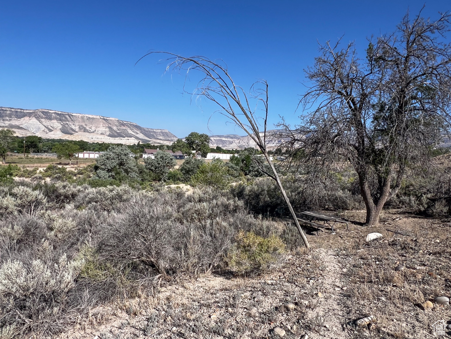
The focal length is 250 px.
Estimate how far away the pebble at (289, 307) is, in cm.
309.8
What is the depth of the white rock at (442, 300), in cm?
294.7
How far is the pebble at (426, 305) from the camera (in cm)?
289.1
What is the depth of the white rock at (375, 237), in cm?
553.9
